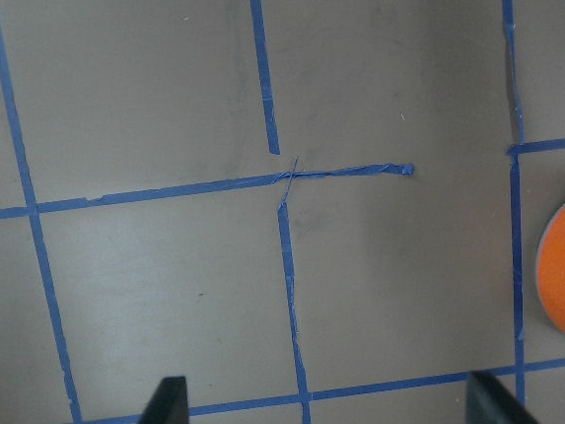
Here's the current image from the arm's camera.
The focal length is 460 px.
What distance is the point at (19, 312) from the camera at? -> around 47.0 cm
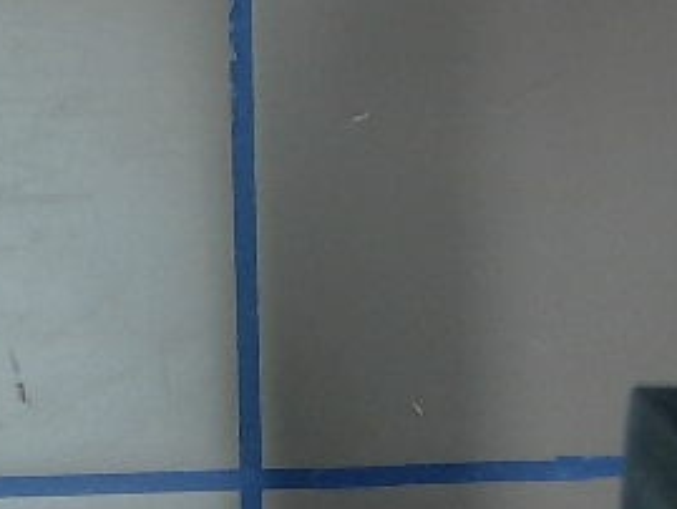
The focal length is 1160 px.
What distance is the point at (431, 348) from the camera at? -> around 53.3 cm
